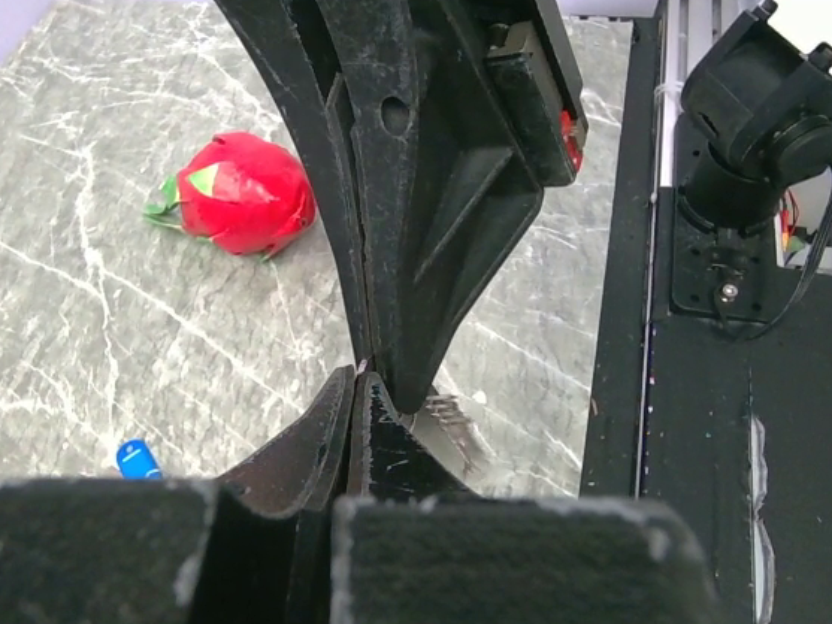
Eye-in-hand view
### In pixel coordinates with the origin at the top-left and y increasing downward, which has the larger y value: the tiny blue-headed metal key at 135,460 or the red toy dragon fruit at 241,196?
the tiny blue-headed metal key

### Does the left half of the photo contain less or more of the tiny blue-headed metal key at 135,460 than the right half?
more

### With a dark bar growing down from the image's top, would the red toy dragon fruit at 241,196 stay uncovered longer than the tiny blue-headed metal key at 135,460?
no

